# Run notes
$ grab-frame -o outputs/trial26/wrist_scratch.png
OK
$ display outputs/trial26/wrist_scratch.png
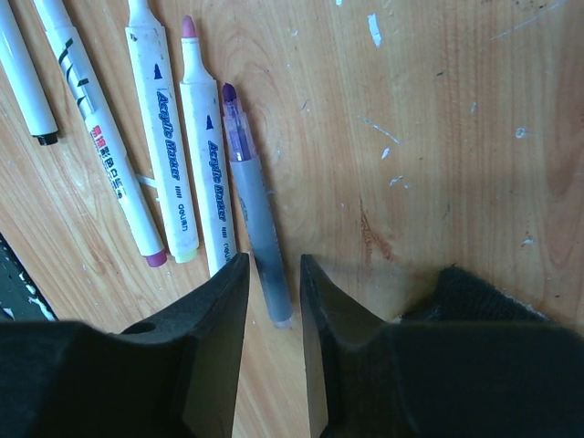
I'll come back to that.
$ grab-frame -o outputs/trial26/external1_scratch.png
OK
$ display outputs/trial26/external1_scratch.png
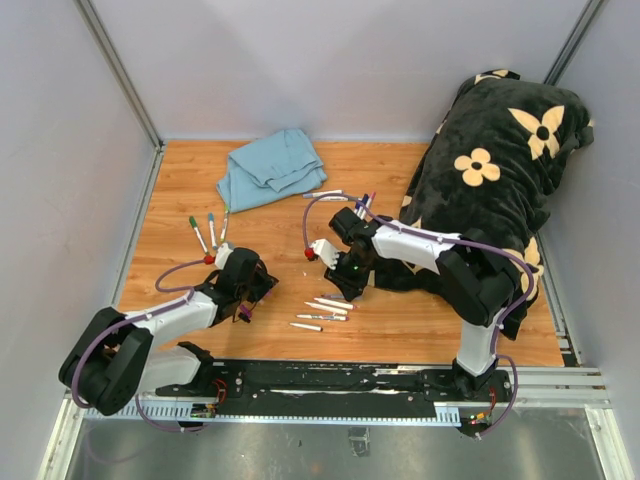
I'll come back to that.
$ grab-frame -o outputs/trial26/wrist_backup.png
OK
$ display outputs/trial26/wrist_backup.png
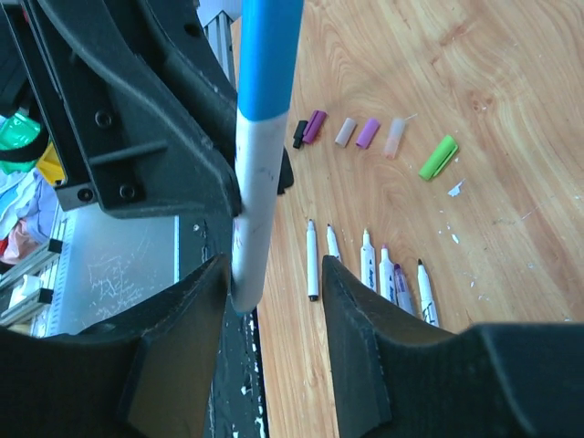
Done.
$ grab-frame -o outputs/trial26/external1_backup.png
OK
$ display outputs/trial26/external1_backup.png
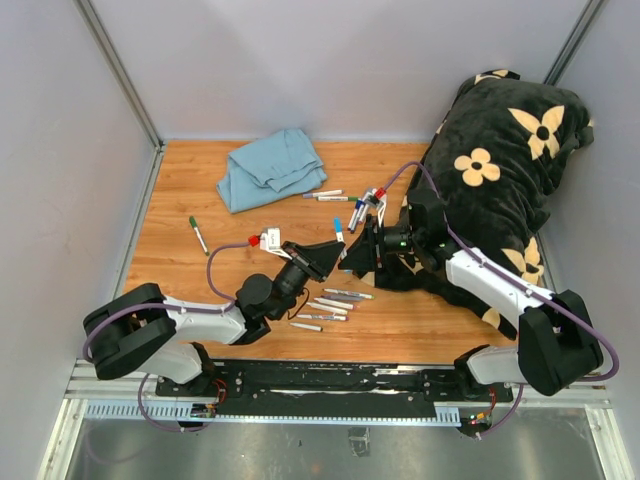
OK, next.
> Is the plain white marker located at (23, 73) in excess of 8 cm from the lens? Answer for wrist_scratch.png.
Yes
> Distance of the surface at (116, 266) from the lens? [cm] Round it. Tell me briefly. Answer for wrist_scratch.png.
About 19 cm from the camera.
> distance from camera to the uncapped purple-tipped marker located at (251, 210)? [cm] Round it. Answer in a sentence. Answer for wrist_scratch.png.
The uncapped purple-tipped marker located at (251, 210) sits about 14 cm away.
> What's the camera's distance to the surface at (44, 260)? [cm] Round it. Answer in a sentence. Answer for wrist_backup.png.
It's roughly 76 cm from the lens.
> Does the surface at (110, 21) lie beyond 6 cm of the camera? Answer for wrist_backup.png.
Yes
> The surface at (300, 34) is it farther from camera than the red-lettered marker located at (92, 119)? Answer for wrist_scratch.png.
No
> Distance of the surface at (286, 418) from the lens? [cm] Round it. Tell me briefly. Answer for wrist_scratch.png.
Estimated at 21 cm.
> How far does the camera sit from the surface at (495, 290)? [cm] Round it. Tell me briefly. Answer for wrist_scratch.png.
Maybe 13 cm.
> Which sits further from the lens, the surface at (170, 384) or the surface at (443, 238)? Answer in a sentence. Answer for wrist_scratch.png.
The surface at (443, 238) is further.
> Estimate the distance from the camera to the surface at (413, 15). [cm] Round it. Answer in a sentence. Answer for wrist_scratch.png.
It's 10 cm away.
